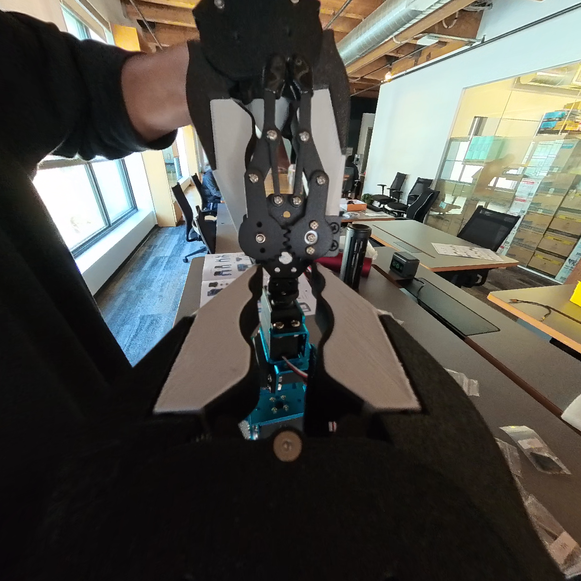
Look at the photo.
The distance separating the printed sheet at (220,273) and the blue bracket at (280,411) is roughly 56.0cm.
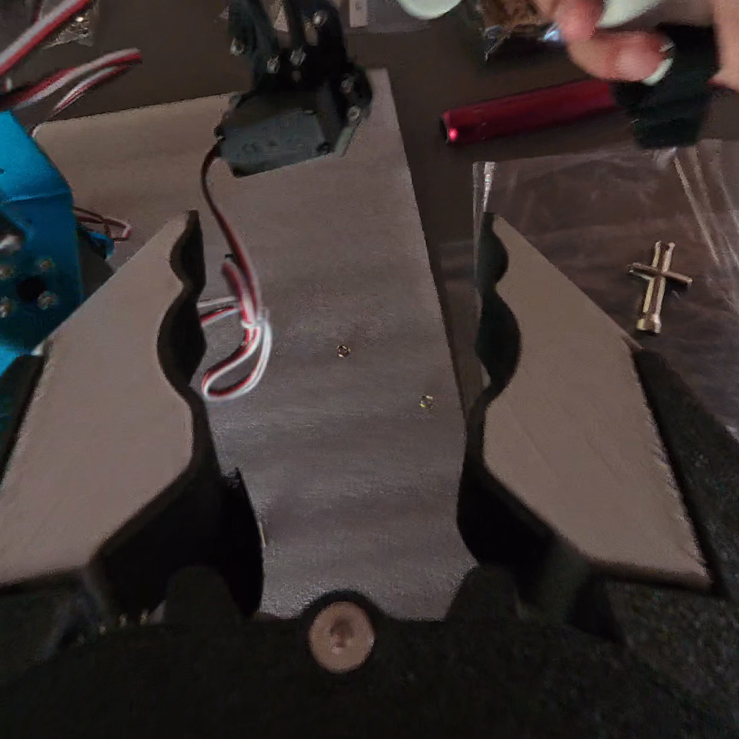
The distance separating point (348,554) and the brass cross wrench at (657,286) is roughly 18.0cm.
